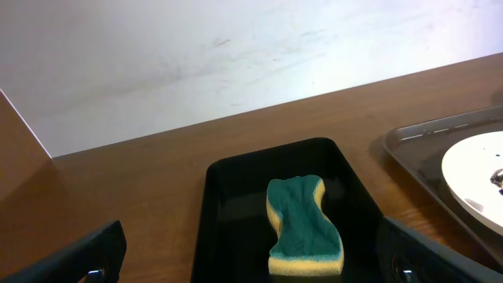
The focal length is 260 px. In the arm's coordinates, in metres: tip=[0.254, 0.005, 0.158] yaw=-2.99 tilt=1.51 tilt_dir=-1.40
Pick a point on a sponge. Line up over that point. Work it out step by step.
Sponge: pixel (306, 254)
Spot straight below the gripper: below the image
Error right in the image ≈ 0.021 m
Error up in the image ≈ 0.084 m
Image right, in the arm's axes = (cos(yaw), sin(yaw)) = (cos(-2.99), sin(-2.99)) = (-0.989, -0.151)
Image up, in the arm's axes = (-sin(yaw), cos(yaw)) = (0.151, -0.989)
Move = error right × image right + error up × image up = 0.021 × (-0.989, -0.151) + 0.084 × (0.151, -0.989) = (-0.008, -0.086) m
New position = tip + move = (0.254, 0.005) + (-0.008, -0.086) = (0.246, -0.081) m
Distance to move = √((-0.008)² + (-0.086)²) = 0.086 m
Lined up to begin with (within 0.02 m)? 0.086 ≥ 0.02, so no
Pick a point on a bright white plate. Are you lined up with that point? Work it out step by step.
Bright white plate: pixel (472, 160)
Spot straight below the gripper: below the image
Error right in the image ≈ 0.246 m
Error up in the image ≈ 0.197 m
Image right, in the arm's axes = (cos(yaw), sin(yaw)) = (cos(-2.99), sin(-2.99)) = (-0.989, -0.151)
Image up, in the arm's axes = (-sin(yaw), cos(yaw)) = (0.151, -0.989)
Move = error right × image right + error up × image up = 0.246 × (-0.989, -0.151) + 0.197 × (0.151, -0.989) = (-0.214, -0.232) m
New position = tip + move = (0.254, 0.005) + (-0.214, -0.232) = (0.040, -0.227) m
Distance to move = √((-0.214)² + (-0.232)²) = 0.316 m
Lined up (within 0.02 m)? 0.316 ≥ 0.02, so no
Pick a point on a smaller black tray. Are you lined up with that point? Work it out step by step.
Smaller black tray: pixel (236, 237)
Spot straight below the gripper: below the image
Error right in the image ≈ -0.057 m
Error up in the image ≈ 0.145 m
Image right, in the arm's axes = (cos(yaw), sin(yaw)) = (cos(-2.99), sin(-2.99)) = (-0.989, -0.151)
Image up, in the arm's axes = (-sin(yaw), cos(yaw)) = (0.151, -0.989)
Move = error right × image right + error up × image up = -0.057 × (-0.989, -0.151) + 0.145 × (0.151, -0.989) = (0.078, -0.135) m
New position = tip + move = (0.254, 0.005) + (0.078, -0.135) = (0.332, -0.130) m
Distance to move = √(0.078² + (-0.135)²) = 0.156 m
Lined up (within 0.02 m)? 0.156 ≥ 0.02, so no
